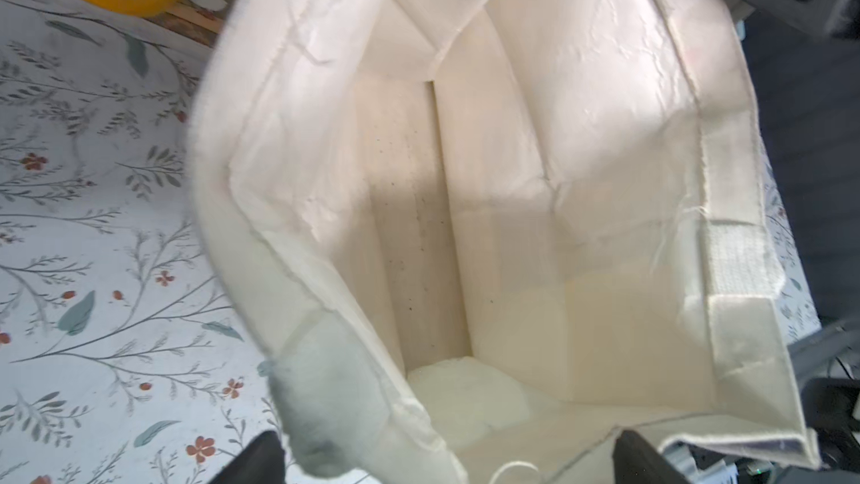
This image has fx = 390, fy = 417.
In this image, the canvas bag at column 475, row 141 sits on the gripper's right.
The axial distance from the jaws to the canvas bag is 319mm.
